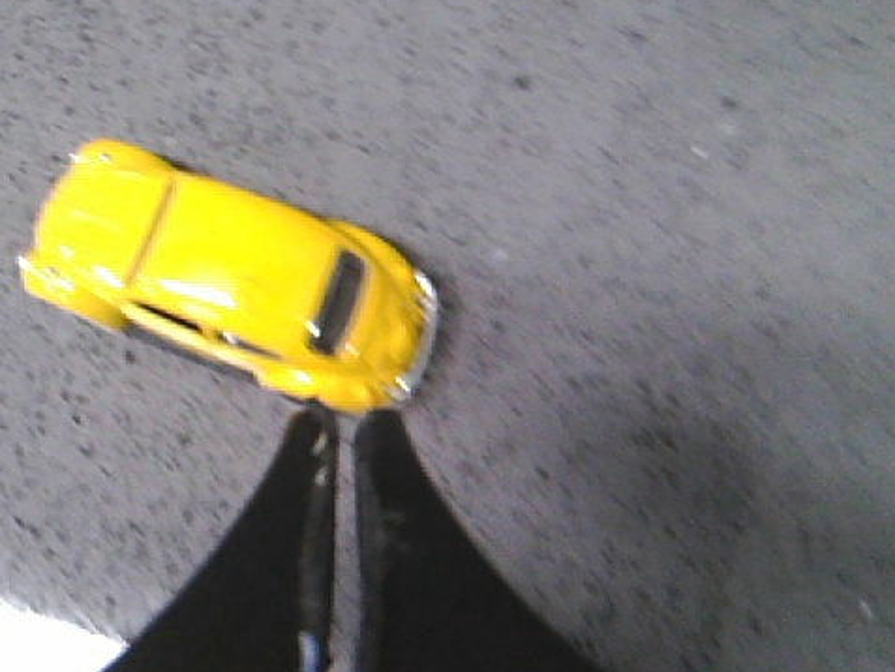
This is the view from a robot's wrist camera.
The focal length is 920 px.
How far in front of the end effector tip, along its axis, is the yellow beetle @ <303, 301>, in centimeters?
10.3

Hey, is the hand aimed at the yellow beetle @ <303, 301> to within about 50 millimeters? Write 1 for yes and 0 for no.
1

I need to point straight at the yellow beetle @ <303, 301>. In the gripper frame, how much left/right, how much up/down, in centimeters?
left 0.7 / down 2.4

